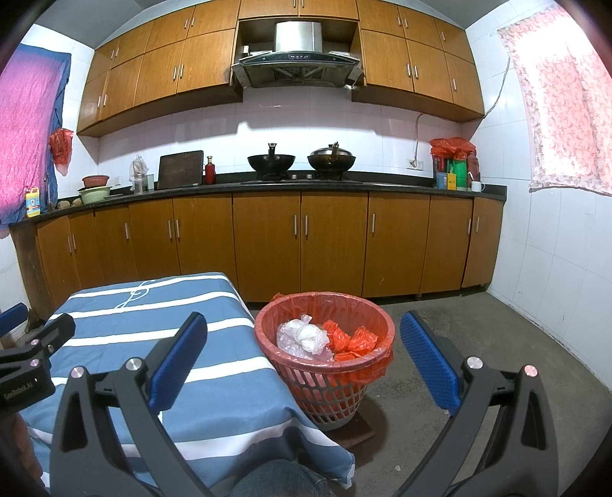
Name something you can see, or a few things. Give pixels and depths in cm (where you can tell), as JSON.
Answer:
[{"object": "long dark tabletop", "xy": [382, 186], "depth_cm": 124.3}, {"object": "green basin", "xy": [95, 194]}, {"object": "steel range hood", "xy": [298, 57], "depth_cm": 112.7}]

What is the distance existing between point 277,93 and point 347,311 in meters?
1.775

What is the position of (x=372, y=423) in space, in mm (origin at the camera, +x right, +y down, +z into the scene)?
(238, 613, 636)

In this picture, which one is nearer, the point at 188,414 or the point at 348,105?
the point at 188,414

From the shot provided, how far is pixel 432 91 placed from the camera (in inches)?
49.88

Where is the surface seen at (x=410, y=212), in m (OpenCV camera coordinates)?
(0.636, -0.225, 1.295)

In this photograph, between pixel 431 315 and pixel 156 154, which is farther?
pixel 156 154

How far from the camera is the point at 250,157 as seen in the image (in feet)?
4.575

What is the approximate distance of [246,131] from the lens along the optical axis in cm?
165.6

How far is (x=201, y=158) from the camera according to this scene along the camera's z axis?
5.447 feet

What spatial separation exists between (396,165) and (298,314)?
1661mm

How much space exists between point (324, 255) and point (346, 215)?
267mm

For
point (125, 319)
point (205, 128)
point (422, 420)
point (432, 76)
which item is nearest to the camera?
point (125, 319)

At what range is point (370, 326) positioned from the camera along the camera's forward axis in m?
0.508

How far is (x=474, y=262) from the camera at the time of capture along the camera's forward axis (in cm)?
138.8

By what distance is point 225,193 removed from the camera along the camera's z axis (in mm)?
1234

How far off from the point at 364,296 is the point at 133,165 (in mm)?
1999

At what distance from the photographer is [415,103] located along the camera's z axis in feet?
4.773
